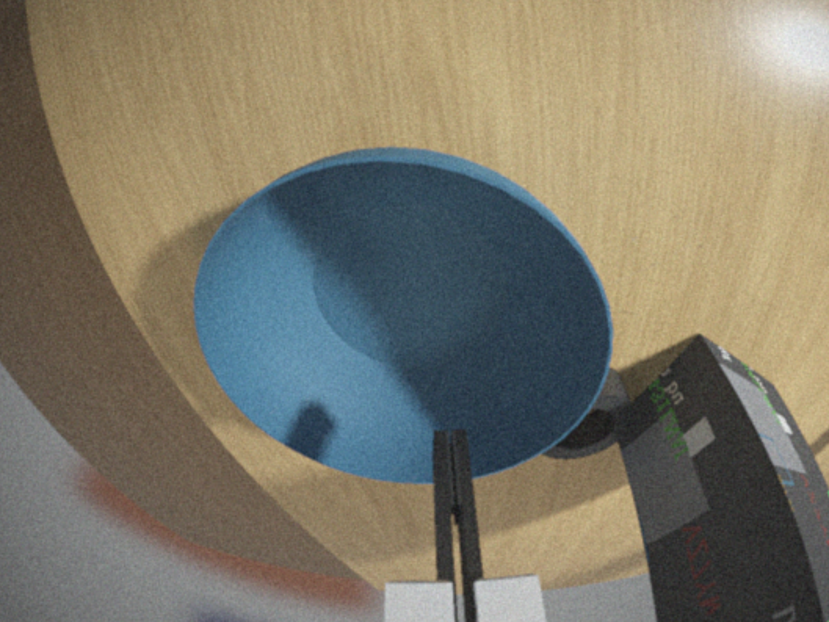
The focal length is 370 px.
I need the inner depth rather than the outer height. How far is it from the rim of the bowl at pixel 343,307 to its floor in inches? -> 1.7
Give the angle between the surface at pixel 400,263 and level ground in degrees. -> 0
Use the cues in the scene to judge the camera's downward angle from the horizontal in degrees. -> 53
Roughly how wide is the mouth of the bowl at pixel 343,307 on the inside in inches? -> 4.7
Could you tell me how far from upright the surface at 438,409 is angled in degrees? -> 40
